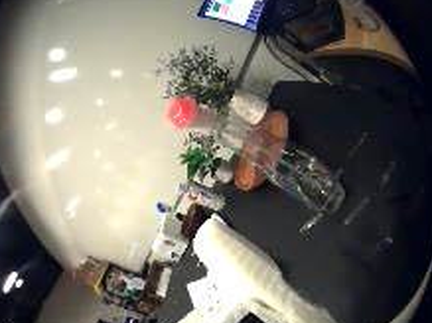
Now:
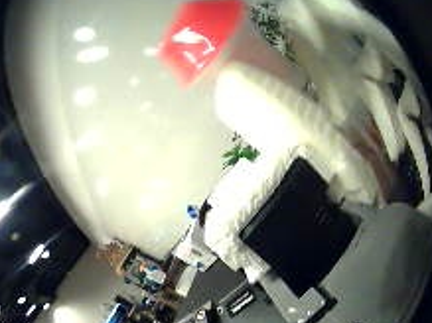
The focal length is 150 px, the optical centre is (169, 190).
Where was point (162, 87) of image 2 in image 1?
[128, 108]
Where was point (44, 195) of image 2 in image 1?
[12, 220]
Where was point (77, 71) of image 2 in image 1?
[49, 90]
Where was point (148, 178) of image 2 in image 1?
[118, 187]
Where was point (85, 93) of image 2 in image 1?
[55, 111]
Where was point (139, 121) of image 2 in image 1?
[108, 136]
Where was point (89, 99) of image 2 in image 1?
[59, 117]
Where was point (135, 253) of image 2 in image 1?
[111, 268]
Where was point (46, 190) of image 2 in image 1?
[14, 213]
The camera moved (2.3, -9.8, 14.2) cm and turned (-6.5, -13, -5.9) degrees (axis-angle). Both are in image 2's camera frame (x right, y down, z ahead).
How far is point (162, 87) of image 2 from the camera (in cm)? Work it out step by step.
Same point in image 1: (128, 108)
Lens distortion: too large to triangulate
Depth by eye: about 61.5 cm
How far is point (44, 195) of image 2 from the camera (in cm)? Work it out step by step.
Same point in image 1: (12, 220)
Lens distortion: too large to triangulate
Depth by eye: about 311.6 cm
